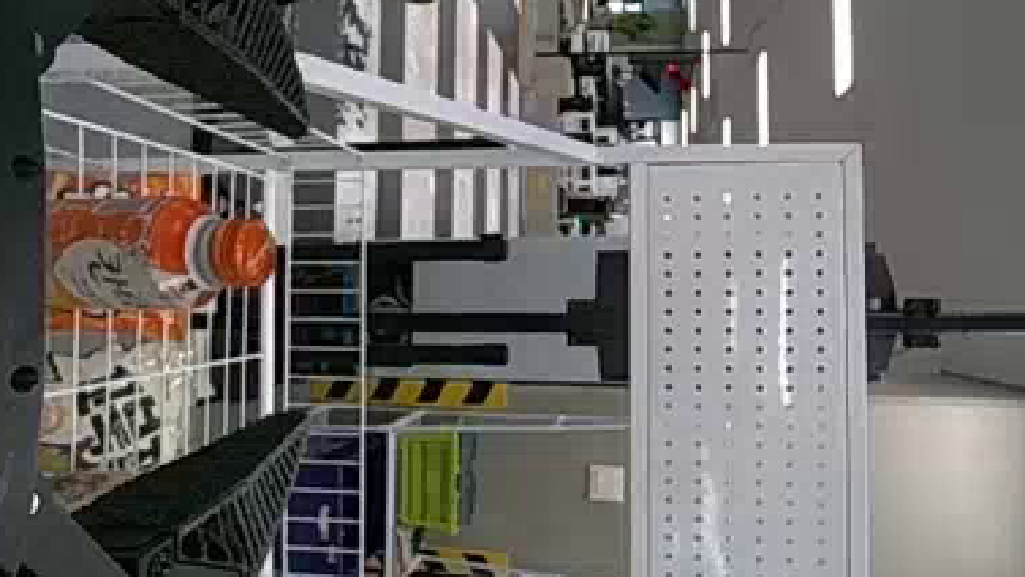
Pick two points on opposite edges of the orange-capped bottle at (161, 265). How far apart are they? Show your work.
True span ≈ 6.1 cm
Edges: (161, 197), (161, 308)
Span in pixels = 308 - 197 = 111 px
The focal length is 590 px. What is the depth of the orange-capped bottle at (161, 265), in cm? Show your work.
Depth = focal length × true span / span in pixels = 590 × 6.1 / 111 = 32.4 cm
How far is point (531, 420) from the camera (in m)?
2.20
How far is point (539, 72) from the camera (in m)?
7.17
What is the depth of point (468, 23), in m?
4.55
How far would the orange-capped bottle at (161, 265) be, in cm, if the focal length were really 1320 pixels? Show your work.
Depth = focal length × true span / span in pixels = 1320 × 6.1 / 111 = 72.5 cm
